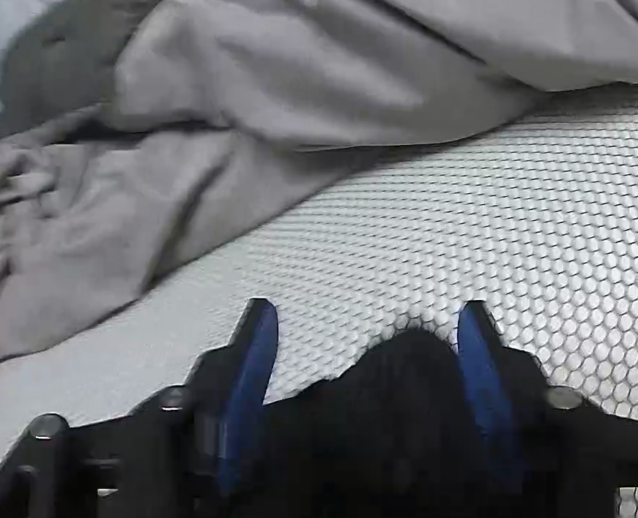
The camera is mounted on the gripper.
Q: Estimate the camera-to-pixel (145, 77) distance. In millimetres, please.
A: That's 390 mm.
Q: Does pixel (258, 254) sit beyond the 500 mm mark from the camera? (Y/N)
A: N
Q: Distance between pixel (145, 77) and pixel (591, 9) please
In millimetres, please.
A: My estimate is 384 mm.
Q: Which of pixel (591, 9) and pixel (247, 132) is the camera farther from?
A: Pixel (247, 132) is farther.
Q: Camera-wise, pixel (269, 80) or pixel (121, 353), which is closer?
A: Pixel (269, 80).
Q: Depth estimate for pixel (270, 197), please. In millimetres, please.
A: It's about 395 mm away.
